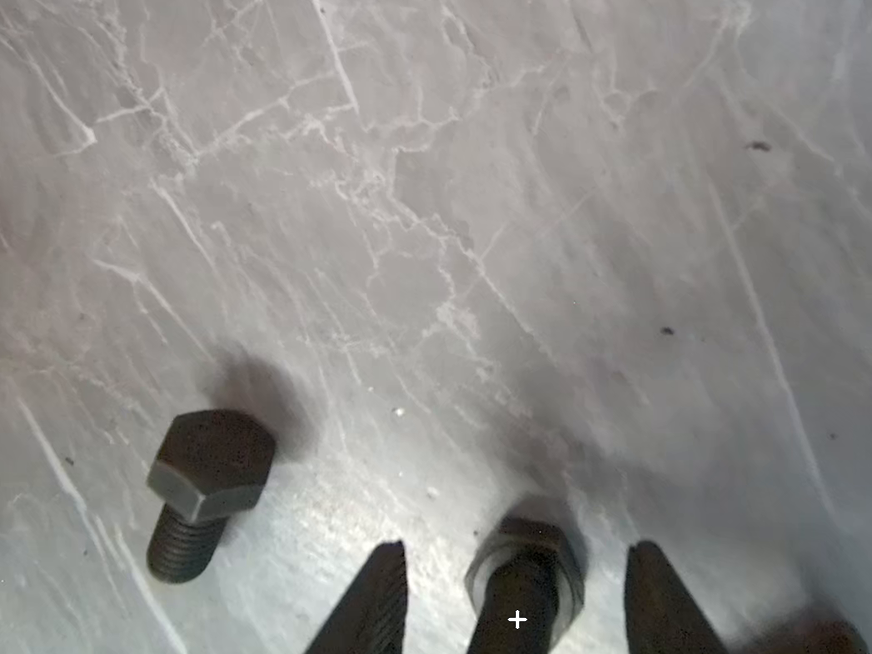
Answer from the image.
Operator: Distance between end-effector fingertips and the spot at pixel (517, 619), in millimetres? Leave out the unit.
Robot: 9
